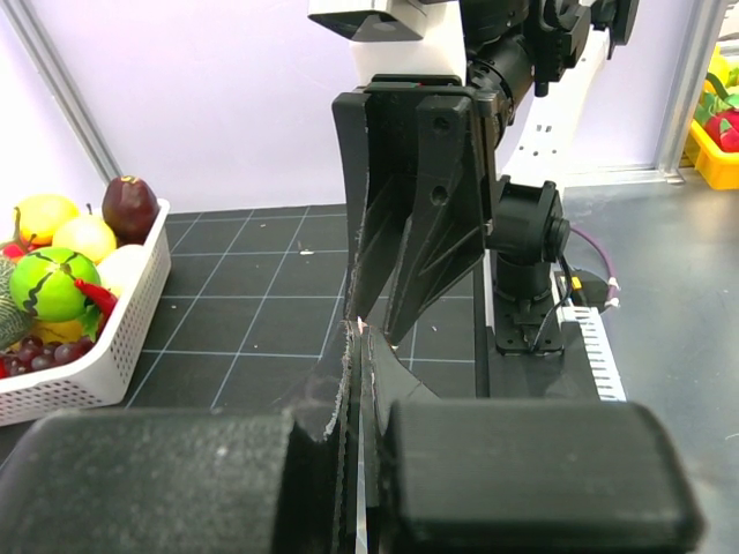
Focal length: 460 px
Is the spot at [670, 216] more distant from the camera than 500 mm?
yes
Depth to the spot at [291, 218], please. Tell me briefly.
790 mm from the camera.
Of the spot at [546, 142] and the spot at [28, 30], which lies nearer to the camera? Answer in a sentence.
The spot at [546, 142] is nearer the lens.
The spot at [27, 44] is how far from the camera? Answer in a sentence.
It's about 739 mm away.
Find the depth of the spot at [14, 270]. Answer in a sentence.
I'd say 460 mm.
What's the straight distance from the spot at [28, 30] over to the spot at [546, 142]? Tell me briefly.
823 mm or so.
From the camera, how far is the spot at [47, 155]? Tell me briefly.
Maybe 780 mm.
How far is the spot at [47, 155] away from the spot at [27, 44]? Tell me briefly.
175 mm
